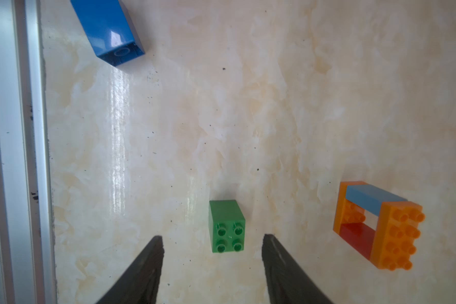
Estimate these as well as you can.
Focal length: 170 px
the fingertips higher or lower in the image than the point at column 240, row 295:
higher
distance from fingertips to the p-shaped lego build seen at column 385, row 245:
18.7 cm
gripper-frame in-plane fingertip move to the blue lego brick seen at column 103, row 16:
left by 8.1 cm, up by 11.2 cm
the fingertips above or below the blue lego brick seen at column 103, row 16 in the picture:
below
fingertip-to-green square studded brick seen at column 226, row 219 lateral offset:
right by 1.4 cm
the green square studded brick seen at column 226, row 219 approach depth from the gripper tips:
5.7 cm
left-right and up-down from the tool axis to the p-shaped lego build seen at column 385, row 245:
right by 16.8 cm, down by 6.6 cm
